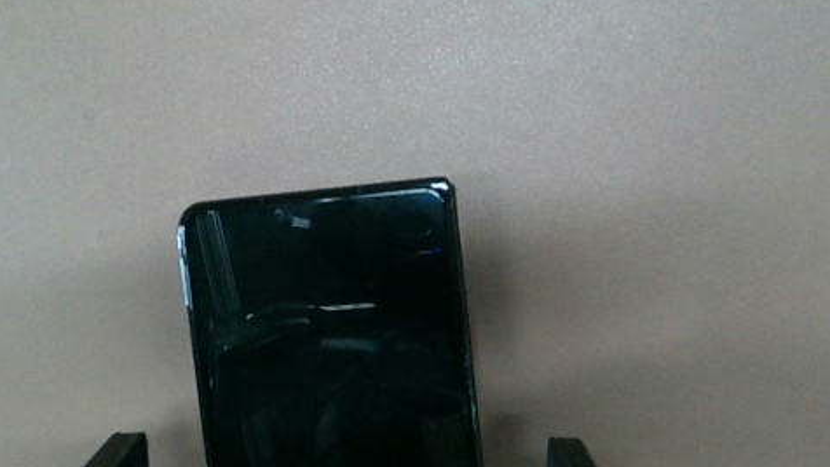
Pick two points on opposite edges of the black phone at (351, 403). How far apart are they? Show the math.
Physical size ≈ 6.8 cm
Opposite edges: (203, 419), (475, 390)
Size in the image = √((475 - 203)² + (419 - 390)²) = 274 px
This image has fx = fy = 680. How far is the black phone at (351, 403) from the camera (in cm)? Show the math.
Distance = focal length × physical size / size in the image = 680 × 6.8 / 274 = 16.9 cm
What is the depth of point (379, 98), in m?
0.175
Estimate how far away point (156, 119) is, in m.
0.180
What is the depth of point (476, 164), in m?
0.175
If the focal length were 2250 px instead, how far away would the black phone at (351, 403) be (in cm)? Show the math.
Distance = focal length × physical size / size in the image = 2250 × 6.8 / 274 = 55.8 cm
